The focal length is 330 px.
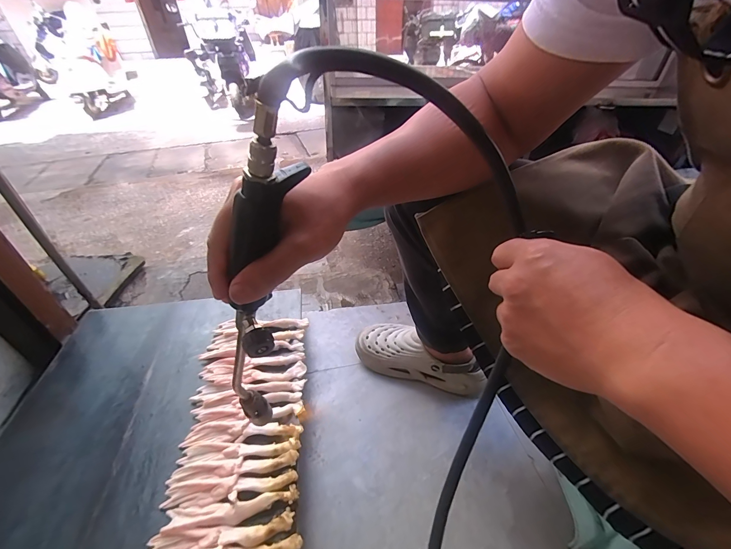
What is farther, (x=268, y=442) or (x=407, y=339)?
(x=407, y=339)

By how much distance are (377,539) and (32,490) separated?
516mm

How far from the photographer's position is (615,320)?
174 millimetres

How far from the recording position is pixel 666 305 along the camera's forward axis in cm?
16.8

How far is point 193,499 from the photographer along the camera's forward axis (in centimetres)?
46.4

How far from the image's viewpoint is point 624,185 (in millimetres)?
326

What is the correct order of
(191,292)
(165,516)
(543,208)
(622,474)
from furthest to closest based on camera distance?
(191,292), (165,516), (543,208), (622,474)

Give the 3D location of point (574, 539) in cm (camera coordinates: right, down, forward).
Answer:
(29.6, 37.6, 46.5)

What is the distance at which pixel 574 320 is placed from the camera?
189 mm

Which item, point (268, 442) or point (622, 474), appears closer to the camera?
point (622, 474)

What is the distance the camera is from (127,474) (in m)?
0.499

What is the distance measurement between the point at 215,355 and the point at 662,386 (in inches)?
26.28

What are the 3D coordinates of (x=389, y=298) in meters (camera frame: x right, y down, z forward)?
(0.080, 0.079, 1.087)

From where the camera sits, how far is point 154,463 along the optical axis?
0.511 meters

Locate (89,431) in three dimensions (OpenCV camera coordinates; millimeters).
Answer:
(-464, 263, 550)

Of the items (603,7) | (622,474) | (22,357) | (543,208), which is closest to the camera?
(603,7)

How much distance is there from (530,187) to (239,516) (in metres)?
0.554

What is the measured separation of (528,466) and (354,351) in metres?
0.389

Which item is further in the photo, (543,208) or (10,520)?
(10,520)

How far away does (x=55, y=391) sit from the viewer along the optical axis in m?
0.607

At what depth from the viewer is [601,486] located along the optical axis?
0.278m

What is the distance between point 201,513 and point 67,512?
0.654ft

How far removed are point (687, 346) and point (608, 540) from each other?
44.2 centimetres
